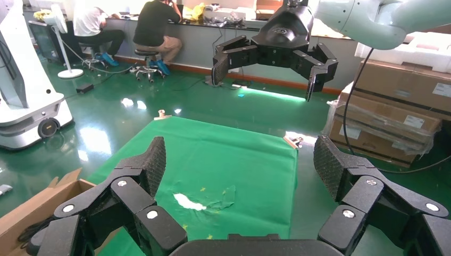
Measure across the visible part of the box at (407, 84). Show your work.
Real size ~ 31.0 cm
Endpoints: (401, 108), (413, 64)
Apparent size = sqrt((413 - 401)**2 + (108 - 64)**2) = 46 px
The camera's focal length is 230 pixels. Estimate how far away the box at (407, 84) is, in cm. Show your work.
Distance from the camera = focal length * real size / apparent size = 230 * 31.0 / 46 = 155.0 cm
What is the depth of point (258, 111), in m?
2.63
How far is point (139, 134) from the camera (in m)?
0.86
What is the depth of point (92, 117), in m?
2.46
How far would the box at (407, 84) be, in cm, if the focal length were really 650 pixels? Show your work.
Distance from the camera = focal length * real size / apparent size = 650 * 31.0 / 46 = 438.0 cm
